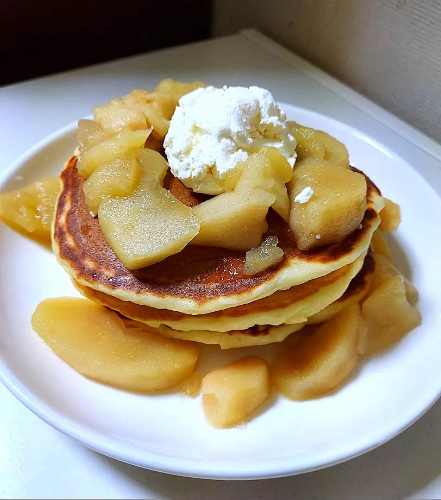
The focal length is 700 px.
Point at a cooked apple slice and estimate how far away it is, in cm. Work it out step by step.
Location: (111, 346)
Edges: (33, 315), (188, 376)
Size in the image = √((188 - 33)² + (376 - 315)²) = 167 px
True size ≈ 6.0 cm
Distance from the camera = focal length · true size / size in the image = 700 · 6.0 / 167 = 25.1 cm
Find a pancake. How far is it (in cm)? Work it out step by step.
Location: (192, 263)
Edges: (55, 253), (365, 251)
Size in the image = √((365 - 55)² + (253 - 251)²) = 310 px
True size ≈ 11.5 cm
Distance from the camera = focal length · true size / size in the image = 700 · 11.5 / 310 = 26.0 cm
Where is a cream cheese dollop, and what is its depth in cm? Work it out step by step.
Location: (223, 134)
Edges: (167, 159), (280, 109)
Size in the image = √((280 - 167)² + (159 - 109)²) = 124 px
True size ≈ 4.8 cm
Distance from the camera = focal length · true size / size in the image = 700 · 4.8 / 124 = 27.1 cm
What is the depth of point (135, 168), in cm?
26.3
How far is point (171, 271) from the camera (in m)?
0.258
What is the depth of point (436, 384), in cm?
23.7
